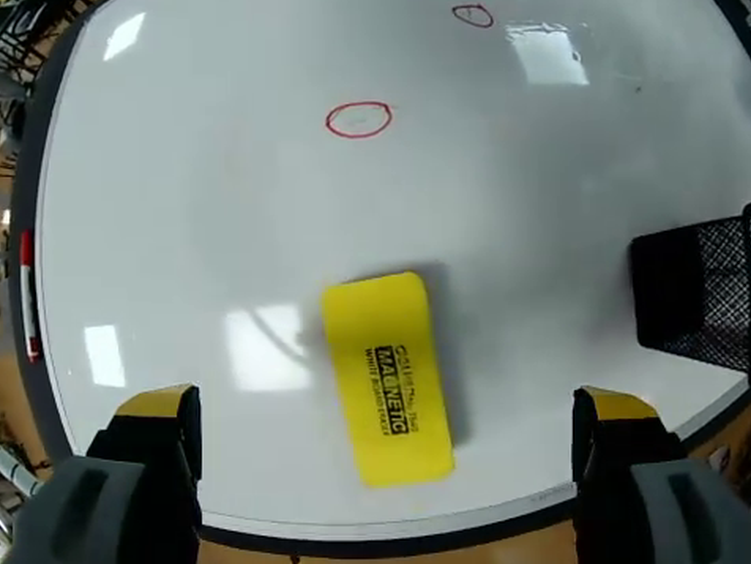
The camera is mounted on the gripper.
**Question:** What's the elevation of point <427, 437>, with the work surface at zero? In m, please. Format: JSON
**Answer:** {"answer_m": 0.027}

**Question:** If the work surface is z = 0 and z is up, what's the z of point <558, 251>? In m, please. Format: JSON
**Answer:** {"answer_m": 0.000}

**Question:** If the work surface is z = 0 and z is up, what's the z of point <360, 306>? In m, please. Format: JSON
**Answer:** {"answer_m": 0.025}

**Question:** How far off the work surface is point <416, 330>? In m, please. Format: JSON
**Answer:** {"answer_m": 0.026}

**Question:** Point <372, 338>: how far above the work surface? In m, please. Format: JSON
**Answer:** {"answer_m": 0.026}

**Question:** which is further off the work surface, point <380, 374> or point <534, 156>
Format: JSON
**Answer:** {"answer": "point <380, 374>"}

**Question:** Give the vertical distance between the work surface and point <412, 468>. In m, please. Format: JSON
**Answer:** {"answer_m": 0.027}

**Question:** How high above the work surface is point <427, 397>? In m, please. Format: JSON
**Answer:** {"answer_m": 0.026}

